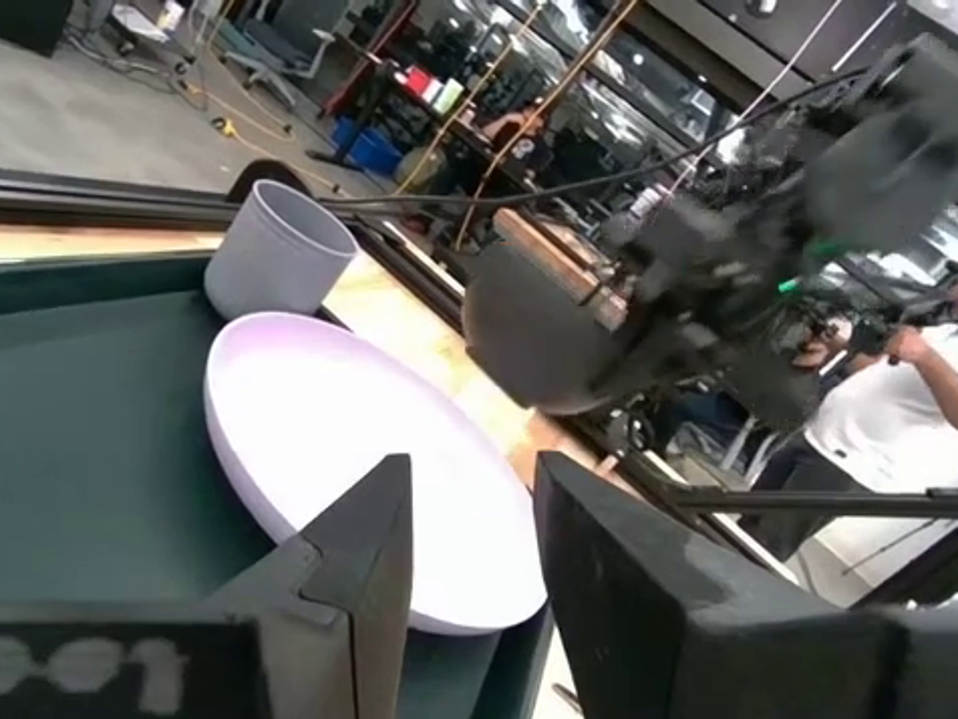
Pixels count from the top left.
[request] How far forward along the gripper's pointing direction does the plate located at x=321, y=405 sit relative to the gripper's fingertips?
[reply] 327 mm more.
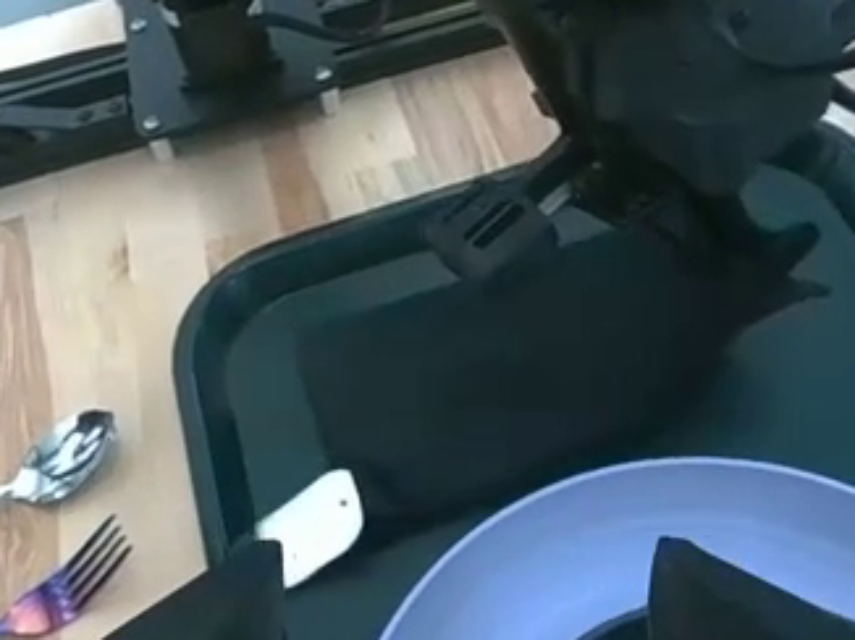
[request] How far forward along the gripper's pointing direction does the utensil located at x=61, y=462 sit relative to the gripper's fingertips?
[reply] 273 mm more.
